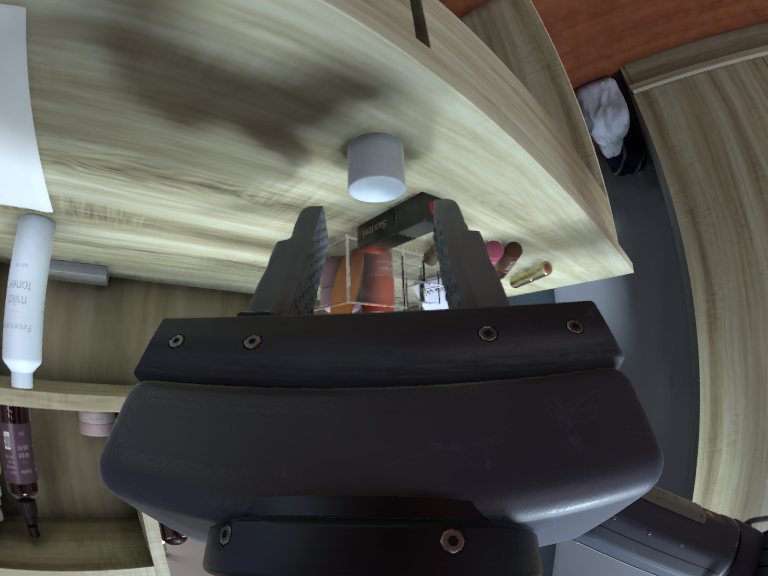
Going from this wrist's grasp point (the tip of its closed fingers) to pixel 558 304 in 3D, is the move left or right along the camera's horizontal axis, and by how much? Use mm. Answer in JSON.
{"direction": "right", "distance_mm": 43}

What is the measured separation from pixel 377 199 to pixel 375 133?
0.107 feet

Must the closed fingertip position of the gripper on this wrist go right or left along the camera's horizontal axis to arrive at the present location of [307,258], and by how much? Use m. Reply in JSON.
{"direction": "left", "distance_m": 0.025}

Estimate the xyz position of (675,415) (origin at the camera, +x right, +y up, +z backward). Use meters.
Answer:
(1.153, -0.504, -1.018)

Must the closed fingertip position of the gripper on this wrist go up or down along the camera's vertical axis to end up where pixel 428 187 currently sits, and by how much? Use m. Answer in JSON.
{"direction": "up", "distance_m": 0.030}

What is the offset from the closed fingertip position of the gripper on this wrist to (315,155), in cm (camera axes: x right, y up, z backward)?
(-3.2, 3.6, -0.8)

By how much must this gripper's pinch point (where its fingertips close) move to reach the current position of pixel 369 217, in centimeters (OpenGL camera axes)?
(-0.8, 2.0, -9.2)

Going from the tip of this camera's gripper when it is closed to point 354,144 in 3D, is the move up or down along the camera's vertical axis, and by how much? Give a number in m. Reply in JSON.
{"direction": "up", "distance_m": 0.035}

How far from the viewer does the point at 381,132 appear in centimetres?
15.3

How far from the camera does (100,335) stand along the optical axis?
0.345m

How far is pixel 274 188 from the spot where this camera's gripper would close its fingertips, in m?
0.079

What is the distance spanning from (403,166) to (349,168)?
0.025 metres

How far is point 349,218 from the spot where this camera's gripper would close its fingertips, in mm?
97

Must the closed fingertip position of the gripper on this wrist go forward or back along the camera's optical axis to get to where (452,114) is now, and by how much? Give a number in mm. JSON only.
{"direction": "back", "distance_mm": 21}

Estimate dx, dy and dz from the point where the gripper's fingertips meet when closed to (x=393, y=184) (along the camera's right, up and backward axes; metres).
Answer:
(0.006, 0.016, 0.006)

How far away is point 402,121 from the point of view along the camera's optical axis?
145 mm

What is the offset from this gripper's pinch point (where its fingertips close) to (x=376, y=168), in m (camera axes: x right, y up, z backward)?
(-0.001, 0.021, 0.013)

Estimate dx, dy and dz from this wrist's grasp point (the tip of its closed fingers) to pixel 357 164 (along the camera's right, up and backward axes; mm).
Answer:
(-10, 24, 9)

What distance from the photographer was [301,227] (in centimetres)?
13.9

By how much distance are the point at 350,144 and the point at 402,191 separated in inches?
1.31
